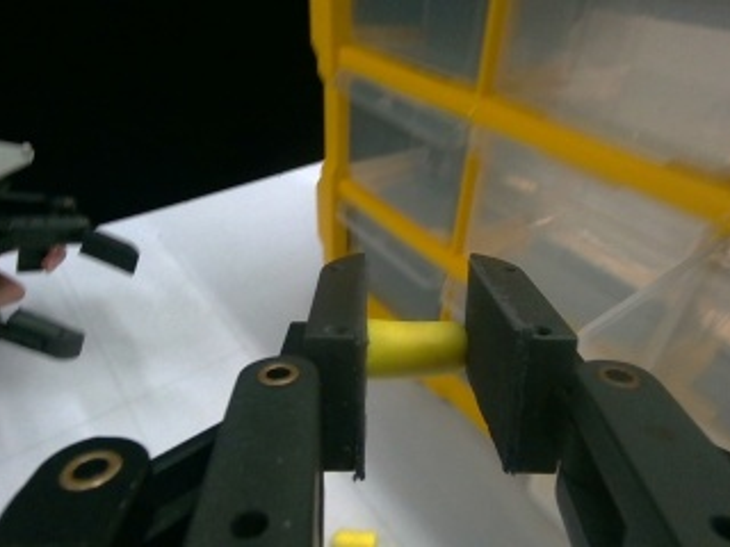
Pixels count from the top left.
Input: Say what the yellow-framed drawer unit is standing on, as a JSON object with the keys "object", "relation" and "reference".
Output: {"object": "yellow-framed drawer unit", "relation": "on", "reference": "white surface"}
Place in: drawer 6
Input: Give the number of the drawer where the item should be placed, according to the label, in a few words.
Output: Drawer 6
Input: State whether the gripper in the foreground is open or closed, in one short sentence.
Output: The gripper is partly closed, with its jaws gripping an object.
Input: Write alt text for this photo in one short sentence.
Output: A black robot gripper holds a small yellow object beside a yellow-framed organizer with clear drawers.
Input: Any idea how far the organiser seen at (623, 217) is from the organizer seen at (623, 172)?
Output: 2.1 cm.
